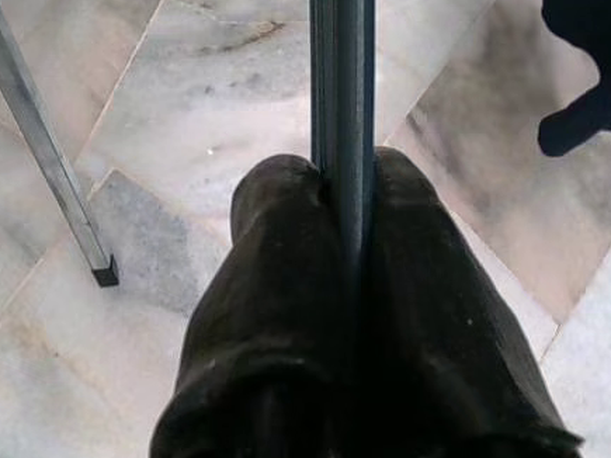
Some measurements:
> What's the 3D distance pixel (402, 125) to pixel (577, 347)? No need to be exact.
14 inches
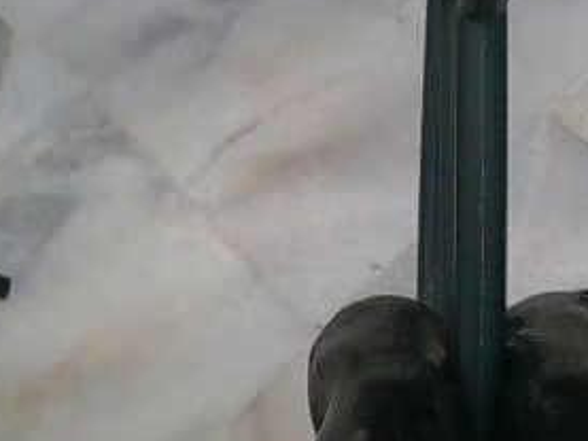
> What's the 3D distance pixel (266, 249) to pixel (308, 1)? No need to be exact.
11 inches
